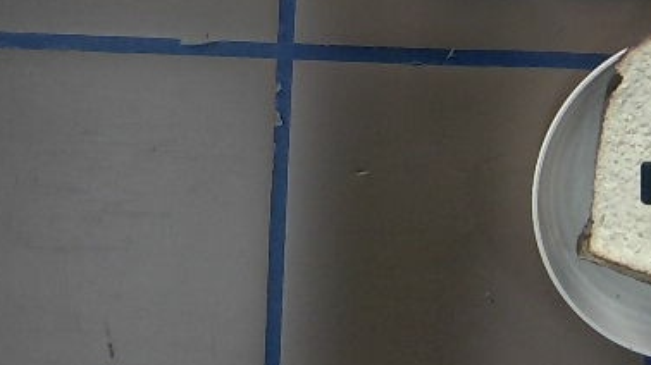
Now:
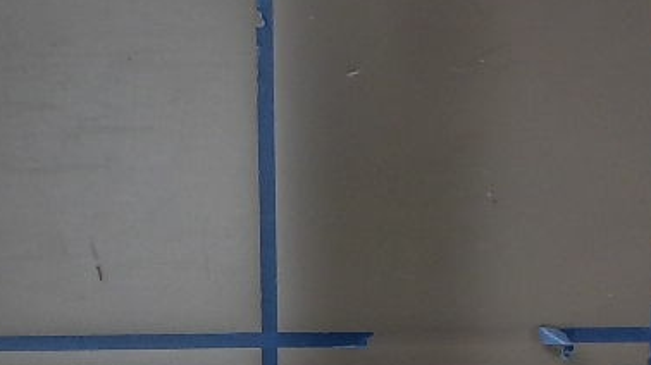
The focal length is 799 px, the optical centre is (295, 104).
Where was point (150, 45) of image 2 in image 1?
[174, 138]
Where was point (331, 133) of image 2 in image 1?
[339, 229]
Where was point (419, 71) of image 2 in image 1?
[424, 175]
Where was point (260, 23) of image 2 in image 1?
[278, 122]
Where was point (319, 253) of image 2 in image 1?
[322, 343]
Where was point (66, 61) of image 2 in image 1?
[94, 148]
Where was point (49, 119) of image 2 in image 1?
[74, 202]
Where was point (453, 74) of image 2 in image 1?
[456, 180]
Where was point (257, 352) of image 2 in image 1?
out of view
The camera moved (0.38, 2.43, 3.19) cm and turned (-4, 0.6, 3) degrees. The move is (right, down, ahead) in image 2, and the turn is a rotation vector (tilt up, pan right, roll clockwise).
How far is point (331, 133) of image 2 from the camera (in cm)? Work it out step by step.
Match in image 1: (339, 229)
Lens distortion: small
Without the rotation = (339, 229) rotated by (4, -0.6, -3) degrees = (335, 170)
Parallax in y = 170 - 133 = 37 px
Pixels from centre = 170 - 104 = 66 px
Depth = (focal length * move down - pixels from centre * move ahead) / parallax = (799 * 2.43 - 66 * 3.19) / 37 = (1941.57 - 210.54) / 37 = 1731.03 / 37 = 46.8 cm
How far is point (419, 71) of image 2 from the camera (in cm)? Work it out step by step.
Match in image 1: (424, 175)
Lens distortion: small
Without the rotation = (424, 175) rotated by (4, -0.6, -3) degrees = (417, 112)
Parallax in y = 112 - 71 = 41 px
Pixels from centre = 112 - 104 = 8 px
Depth = (focal length * move down - pixels from centre * move ahead) / parallax = (799 * 2.43 - 8 * 3.19) / 41 = (1941.57 - 25.52) / 41 = 1916.05 / 41 = 46.7 cm
